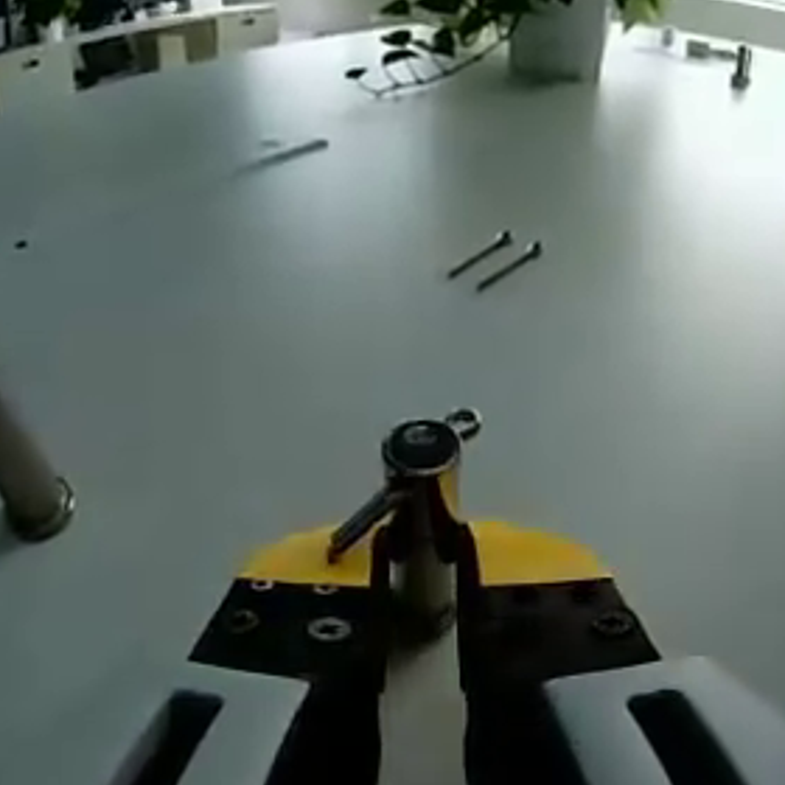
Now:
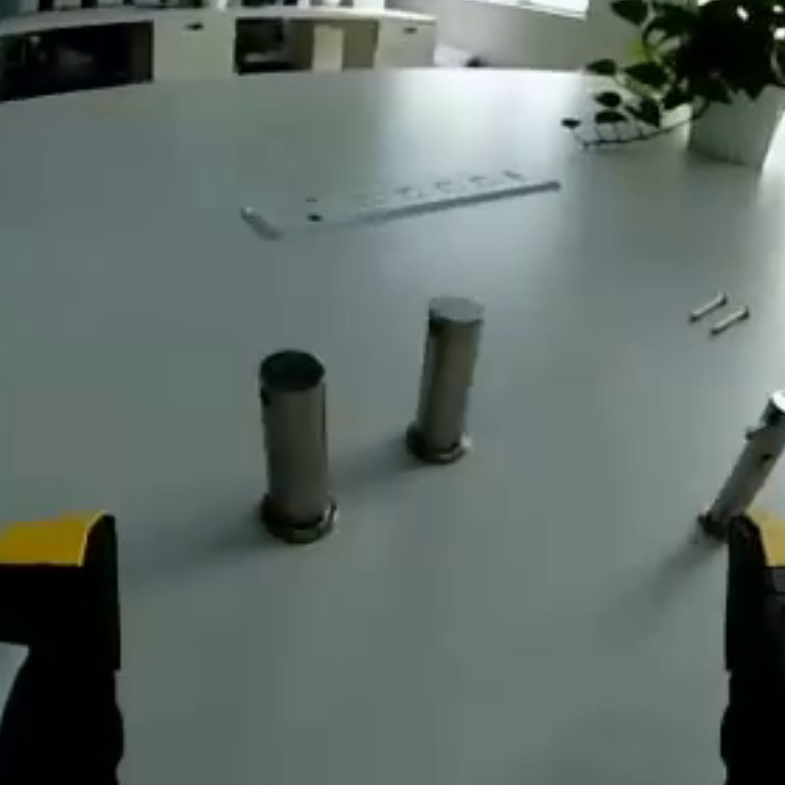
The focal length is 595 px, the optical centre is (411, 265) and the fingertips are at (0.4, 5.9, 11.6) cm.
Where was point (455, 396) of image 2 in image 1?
[12, 459]
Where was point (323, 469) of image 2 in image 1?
out of view
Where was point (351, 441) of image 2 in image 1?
out of view
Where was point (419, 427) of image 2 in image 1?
[4, 498]
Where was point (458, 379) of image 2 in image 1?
out of view
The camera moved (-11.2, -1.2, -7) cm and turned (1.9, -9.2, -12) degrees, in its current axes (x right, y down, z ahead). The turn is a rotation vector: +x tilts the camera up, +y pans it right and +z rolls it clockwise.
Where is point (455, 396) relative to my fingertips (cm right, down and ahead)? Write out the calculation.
Match in image 1: (12, 459)
Lens distortion: too large to triangulate
Depth by eye ≈ 21.1 cm
Right of the camera = (x − centre x) × depth ÷ focal length = (455 − 411) × 21.1 ÷ 595 = 1.6 cm
Down from the camera = (y − centre y) × depth ÷ focal length = (396 − 265) × 21.1 ÷ 595 = 4.6 cm
Offset = (right, down, depth) − fingertips = (1.6, 4.6, 21.1) − (0.4, 5.9, 11.6) = (1.2, -1.3, 9.5) cm
Is that point where the fingertips would close? no
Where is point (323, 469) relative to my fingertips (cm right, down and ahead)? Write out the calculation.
Match in image 1: out of view, so can't triangulate
Depth by eye ≈ 17.8 cm
Right of the camera ≈ -2.8 cm
Down from the camera ≈ 6.4 cm
Offset = (right, down, depth) − fingertips = (-2.8, 6.4, 17.8) − (0.4, 5.9, 11.6) = (-3.2, 0.5, 6.2) cm
Is that point where the fingertips would close? no
